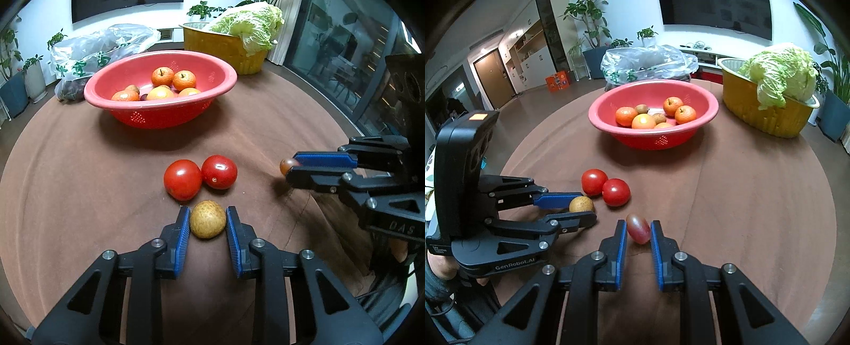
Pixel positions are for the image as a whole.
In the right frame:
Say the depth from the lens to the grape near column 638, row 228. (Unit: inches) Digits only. 4.7
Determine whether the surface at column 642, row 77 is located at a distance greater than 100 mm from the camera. Yes.
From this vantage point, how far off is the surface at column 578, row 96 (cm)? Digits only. 181.6
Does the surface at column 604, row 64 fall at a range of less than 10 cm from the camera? No.
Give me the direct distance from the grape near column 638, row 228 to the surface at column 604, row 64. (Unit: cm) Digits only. 39.8
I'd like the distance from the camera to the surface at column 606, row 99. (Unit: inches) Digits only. 10.0
